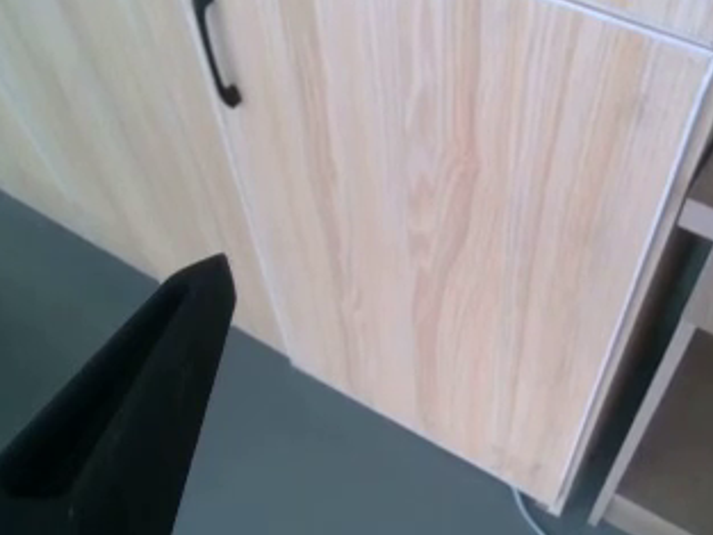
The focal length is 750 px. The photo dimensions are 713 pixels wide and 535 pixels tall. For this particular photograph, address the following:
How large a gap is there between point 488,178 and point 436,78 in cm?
9.0

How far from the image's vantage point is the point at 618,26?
0.427m

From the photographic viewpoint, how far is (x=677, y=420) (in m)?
0.966

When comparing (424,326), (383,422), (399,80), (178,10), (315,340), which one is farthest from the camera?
(383,422)

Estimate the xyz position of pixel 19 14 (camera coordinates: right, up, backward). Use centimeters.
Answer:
(-34.0, 25.9, -83.9)

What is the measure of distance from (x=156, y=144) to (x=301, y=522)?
543 millimetres

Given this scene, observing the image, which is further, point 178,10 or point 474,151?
point 178,10

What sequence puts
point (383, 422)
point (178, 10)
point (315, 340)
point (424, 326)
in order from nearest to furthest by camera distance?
1. point (178, 10)
2. point (424, 326)
3. point (315, 340)
4. point (383, 422)

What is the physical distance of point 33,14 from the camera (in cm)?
82.2

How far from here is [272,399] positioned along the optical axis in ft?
3.846

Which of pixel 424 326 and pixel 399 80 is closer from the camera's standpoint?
pixel 399 80

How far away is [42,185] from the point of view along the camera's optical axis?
1187 mm

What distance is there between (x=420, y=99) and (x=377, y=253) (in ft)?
0.732

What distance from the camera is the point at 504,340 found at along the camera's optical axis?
0.729 metres

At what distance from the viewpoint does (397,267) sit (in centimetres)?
74.8

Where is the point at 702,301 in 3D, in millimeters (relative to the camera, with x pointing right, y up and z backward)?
(271, -27, -557)

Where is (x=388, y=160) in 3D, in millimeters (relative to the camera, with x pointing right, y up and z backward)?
(31, 88, -636)

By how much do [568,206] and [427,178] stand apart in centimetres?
12.6

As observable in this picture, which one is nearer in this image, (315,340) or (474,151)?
(474,151)

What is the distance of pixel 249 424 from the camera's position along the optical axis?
45.31 inches

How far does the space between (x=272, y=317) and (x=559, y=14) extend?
2.160 ft

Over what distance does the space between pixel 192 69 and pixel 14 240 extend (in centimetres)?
83.3

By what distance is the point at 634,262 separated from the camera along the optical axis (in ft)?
1.802
